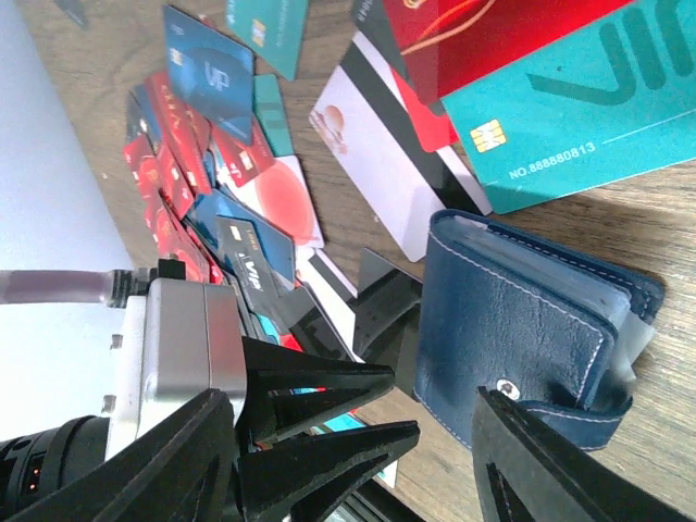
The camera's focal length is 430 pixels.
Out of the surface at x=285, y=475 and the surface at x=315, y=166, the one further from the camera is the surface at x=315, y=166.
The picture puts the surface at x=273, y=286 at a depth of 31 cm.
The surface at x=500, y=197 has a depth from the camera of 15 cm.
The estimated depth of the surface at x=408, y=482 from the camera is 31 cm.
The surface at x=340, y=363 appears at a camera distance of 19 cm.
